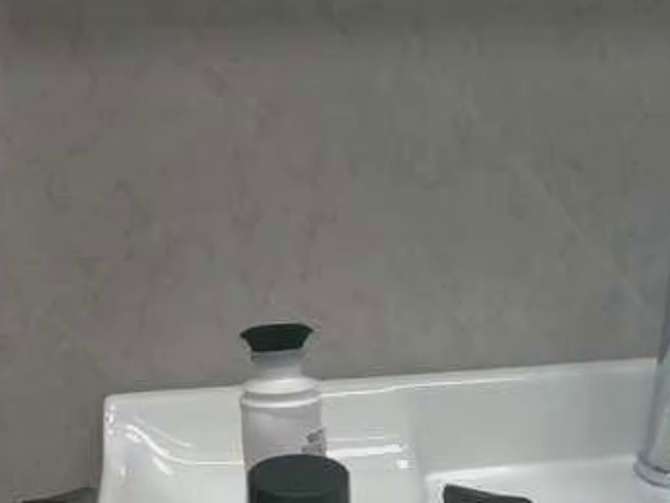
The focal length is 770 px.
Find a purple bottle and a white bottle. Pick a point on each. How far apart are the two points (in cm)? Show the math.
Purple bottle: at (298, 492), depth ≈ 24.3 cm
White bottle: at (281, 404), depth ≈ 35.3 cm
Difference across the image ≈ 1.7 cm
Depth difference = 35.3 - 24.3 = 11.0 cm
Distance = √(difference across the image² + depth difference²) = √(1.7² + 11.0²) = 11.1 cm
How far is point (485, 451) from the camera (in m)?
0.555
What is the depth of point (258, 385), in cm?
36.1
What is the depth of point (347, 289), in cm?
55.4
